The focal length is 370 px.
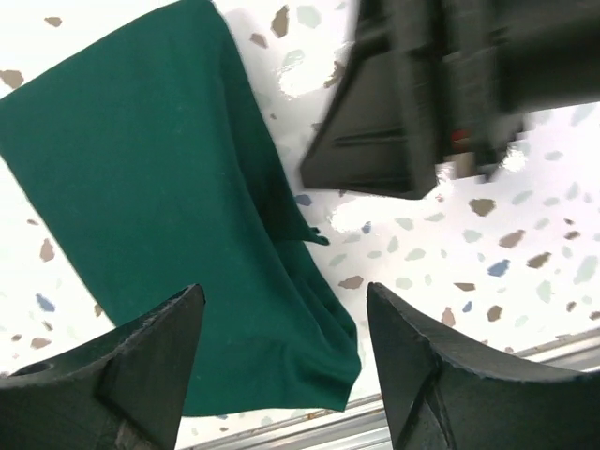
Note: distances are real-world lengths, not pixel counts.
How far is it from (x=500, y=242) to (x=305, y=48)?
0.703 ft

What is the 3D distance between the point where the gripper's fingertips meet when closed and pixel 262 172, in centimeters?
13.9

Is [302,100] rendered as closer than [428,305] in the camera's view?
Yes

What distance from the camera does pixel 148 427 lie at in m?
0.093

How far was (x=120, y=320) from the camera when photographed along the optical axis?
0.308 metres

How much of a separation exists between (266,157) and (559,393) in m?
0.241

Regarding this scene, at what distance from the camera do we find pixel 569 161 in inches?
10.82

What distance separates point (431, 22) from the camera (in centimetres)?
12.5

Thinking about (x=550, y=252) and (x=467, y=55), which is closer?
(x=467, y=55)

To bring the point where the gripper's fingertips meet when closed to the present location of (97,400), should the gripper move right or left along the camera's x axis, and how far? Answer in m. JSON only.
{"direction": "left", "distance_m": 0.032}

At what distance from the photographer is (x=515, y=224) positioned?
0.953 ft

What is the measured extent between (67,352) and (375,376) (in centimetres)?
30.1

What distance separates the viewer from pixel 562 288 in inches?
11.99

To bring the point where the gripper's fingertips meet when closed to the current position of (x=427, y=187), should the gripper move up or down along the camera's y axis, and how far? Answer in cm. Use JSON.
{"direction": "up", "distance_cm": 4.1}

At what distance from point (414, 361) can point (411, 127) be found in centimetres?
8.6

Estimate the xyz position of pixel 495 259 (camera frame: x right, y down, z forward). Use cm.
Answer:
(15.6, 2.6, 29.9)

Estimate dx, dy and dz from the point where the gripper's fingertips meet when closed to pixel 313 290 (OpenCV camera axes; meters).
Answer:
(0.014, 0.027, 0.153)

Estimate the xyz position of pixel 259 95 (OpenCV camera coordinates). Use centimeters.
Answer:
(-3.5, -9.8, 27.0)

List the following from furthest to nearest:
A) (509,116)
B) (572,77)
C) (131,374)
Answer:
(509,116), (572,77), (131,374)

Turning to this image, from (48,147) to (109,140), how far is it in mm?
49

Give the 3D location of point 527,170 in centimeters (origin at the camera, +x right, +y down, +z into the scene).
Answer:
(17.0, -4.4, 27.8)

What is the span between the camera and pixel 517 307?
0.311 metres

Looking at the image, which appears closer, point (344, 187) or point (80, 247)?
point (344, 187)

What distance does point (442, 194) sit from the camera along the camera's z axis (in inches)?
11.25

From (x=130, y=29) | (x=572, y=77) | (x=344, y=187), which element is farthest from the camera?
(x=130, y=29)

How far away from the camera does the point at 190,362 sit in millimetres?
130

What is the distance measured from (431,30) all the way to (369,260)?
20.2 cm
